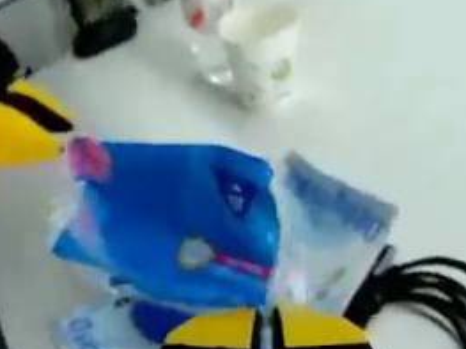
> Shifting my gaze from the blue packet seen at (176, 218) to the paper cup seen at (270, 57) in this shot, do my eyes move right or left?
right
> A helper must lay a rope straight from the camera to one object. Which requires the shortest rope, the blue packet seen at (176, 218) or the paper cup?
the blue packet
> Seen from the camera, does reaching the paper cup from its left put the hand between the blue packet seen at (176, 218) and the paper cup?
yes
> Would the blue packet seen at (176, 218) need a longer hook than the paper cup to pull it in to the camera?
no
